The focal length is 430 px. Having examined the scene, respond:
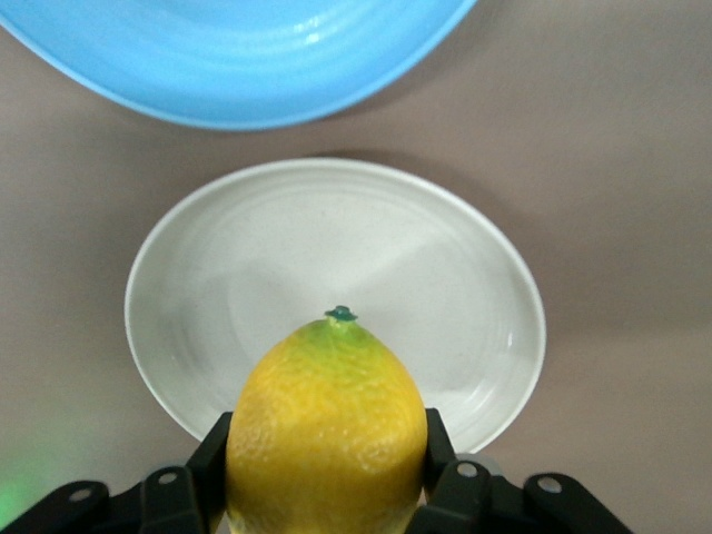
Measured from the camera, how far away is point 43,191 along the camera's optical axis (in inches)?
7.95

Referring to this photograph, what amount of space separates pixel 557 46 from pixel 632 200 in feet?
0.24

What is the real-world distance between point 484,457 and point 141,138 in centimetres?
26.6

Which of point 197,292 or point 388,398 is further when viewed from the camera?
point 197,292

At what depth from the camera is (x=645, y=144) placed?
0.17 metres

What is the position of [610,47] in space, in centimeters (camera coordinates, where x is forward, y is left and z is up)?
(15.6, -9.2, 8.1)

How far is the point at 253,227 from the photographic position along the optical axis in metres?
0.19

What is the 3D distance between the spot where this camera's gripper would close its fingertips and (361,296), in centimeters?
6.7

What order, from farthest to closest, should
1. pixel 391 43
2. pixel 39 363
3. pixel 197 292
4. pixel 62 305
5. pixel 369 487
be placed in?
1. pixel 39 363
2. pixel 62 305
3. pixel 197 292
4. pixel 391 43
5. pixel 369 487

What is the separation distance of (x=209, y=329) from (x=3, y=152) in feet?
0.40

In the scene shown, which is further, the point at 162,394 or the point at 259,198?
the point at 162,394

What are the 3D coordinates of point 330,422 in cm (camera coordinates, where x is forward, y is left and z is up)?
(11.6, 0.8, -4.2)

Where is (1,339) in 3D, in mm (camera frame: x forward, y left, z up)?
(254, 213, -42)

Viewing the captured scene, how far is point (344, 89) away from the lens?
0.15 metres

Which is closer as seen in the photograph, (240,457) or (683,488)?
(240,457)

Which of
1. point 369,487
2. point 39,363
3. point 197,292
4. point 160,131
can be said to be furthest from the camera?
point 39,363

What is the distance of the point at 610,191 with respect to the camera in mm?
183

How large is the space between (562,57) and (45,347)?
1.009ft

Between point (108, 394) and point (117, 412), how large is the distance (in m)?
0.02

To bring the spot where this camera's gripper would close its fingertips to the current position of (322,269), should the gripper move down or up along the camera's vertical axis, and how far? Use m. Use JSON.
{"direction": "up", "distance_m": 0.059}

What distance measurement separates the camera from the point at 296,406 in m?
0.12

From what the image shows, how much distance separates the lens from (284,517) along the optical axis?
0.363 ft

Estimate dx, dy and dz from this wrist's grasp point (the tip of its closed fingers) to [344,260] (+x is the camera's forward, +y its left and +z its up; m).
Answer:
(0.036, -0.004, 0.063)

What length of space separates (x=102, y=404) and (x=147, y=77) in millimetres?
222

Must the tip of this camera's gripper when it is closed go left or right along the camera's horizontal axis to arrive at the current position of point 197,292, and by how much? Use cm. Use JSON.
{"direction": "left", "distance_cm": 6.8}

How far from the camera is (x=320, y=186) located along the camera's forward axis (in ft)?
0.60

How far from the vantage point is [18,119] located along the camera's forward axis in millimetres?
185
